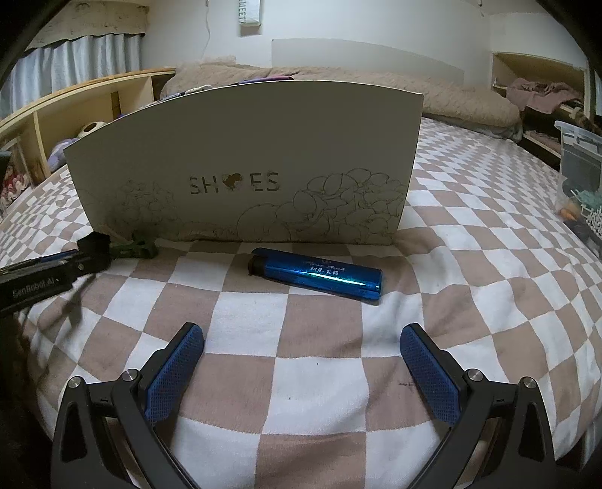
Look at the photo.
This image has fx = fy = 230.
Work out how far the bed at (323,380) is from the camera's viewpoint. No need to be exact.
9 cm
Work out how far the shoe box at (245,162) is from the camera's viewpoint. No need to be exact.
13 cm
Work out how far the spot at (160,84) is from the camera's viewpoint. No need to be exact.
80 cm
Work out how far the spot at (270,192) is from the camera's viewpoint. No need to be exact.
15 cm
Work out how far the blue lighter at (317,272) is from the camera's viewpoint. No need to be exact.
13 cm
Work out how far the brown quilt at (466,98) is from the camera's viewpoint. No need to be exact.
70 cm
